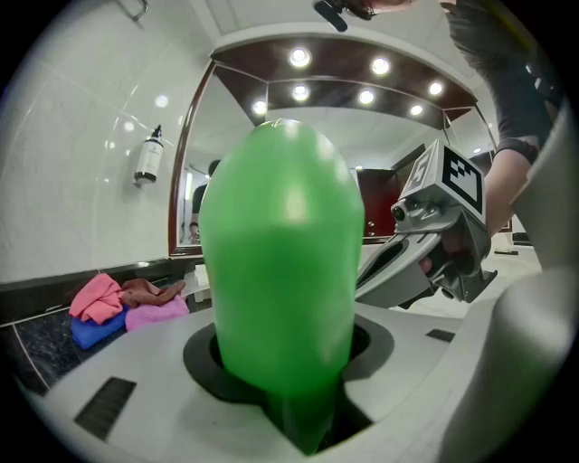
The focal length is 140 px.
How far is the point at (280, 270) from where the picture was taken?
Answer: 49 mm
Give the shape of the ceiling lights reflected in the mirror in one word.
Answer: Round
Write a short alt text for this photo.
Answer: A wide-angle gripper view of a large green object in front of a mirror, with colourful cloths on the left and another gripper on the right.
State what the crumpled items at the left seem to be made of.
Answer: They seem to be made of soft fabric.
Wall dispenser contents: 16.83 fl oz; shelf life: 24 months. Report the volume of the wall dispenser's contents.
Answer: 16.83 fl oz
